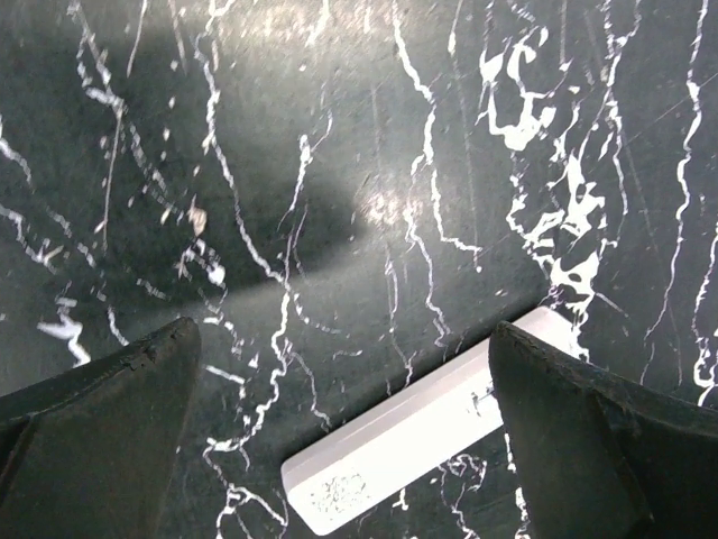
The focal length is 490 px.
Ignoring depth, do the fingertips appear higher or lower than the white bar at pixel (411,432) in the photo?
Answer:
Higher.
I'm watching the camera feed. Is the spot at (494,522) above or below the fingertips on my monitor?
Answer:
Below.
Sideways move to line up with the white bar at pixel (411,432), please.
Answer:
Right 2.9 centimeters.
